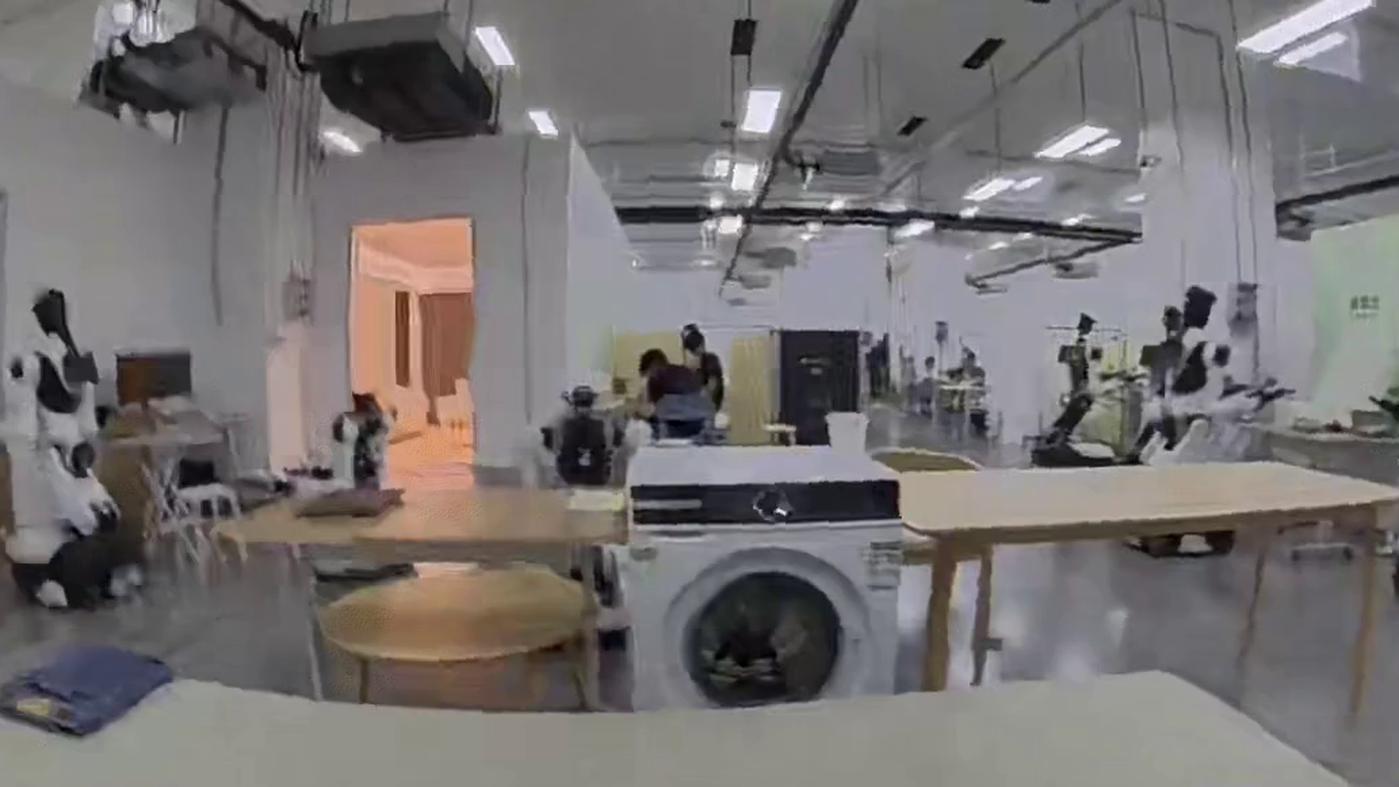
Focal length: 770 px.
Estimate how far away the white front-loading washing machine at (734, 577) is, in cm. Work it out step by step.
Physical size ≈ 58.2 cm
Edge pixels: (625, 573), (897, 583)
Size in pixels = sqrt((897 - 625)^2 + (583 - 573)^2) = 272 px
Distance = focal length * physical size / size in pixels = 770 * 58.2 / 272 = 164.8 cm
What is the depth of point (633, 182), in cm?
804.7
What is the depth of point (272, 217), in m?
5.285
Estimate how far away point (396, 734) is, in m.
0.994
